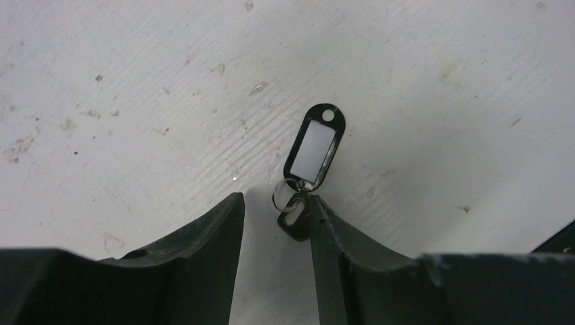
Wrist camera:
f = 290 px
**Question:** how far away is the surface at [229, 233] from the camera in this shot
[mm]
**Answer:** The surface at [229, 233] sits 113 millimeters from the camera.

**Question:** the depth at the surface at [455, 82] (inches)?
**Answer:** The camera is separated from the surface at [455, 82] by 5.8 inches.

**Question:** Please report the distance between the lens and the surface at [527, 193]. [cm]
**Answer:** Relative to the camera, the surface at [527, 193] sits at a depth of 14.7 centimeters.

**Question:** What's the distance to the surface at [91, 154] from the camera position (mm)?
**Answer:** The estimated depth of the surface at [91, 154] from the camera is 167 millimeters.

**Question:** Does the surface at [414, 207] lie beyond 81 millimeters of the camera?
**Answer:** Yes.

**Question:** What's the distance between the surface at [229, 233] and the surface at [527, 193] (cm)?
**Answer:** The 3D distance between the surface at [229, 233] and the surface at [527, 193] comes to 14.9 centimeters.

